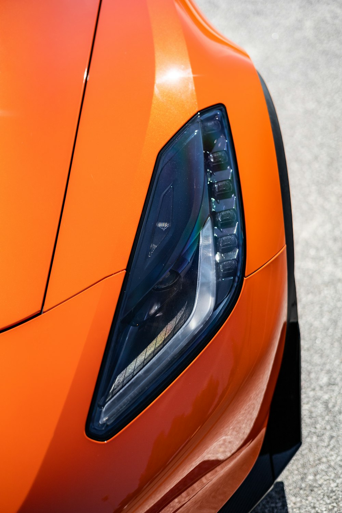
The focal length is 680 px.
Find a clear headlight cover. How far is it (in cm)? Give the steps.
Pixel: (173, 272)
Opposite edges: (106, 439), (224, 108)
Apparent size = √((224 - 106)² + (439 - 108)²) = 351 px
Physical size ≈ 58.5 cm
Depth = focal length × physical size / apparent size = 680 × 58.5 / 351 = 113.3 cm
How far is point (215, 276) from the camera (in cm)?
114.5
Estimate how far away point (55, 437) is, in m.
1.05
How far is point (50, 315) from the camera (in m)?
1.11
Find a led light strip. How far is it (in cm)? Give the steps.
Pixel: (184, 331)
Opposite edges: (102, 423), (211, 225)
Apparent size = √((211 - 102)² + (423 - 225)²) = 226 px
Physical size ≈ 37.3 cm
Depth = focal length × physical size / apparent size = 680 × 37.3 / 226 = 112.2 cm
